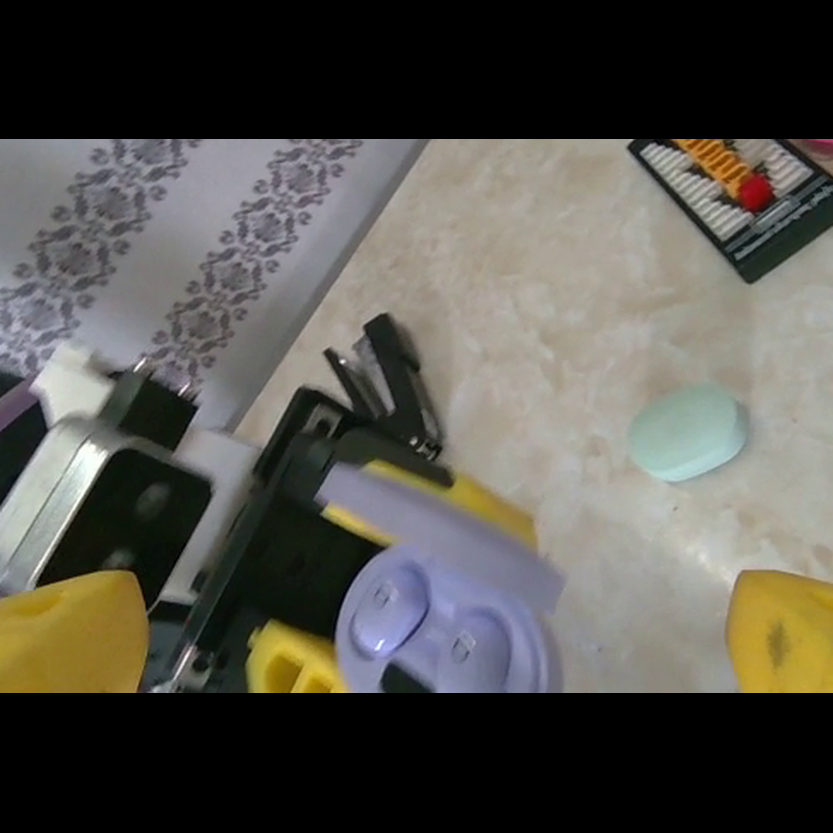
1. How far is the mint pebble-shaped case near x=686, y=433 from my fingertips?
I estimate 0.276 m.
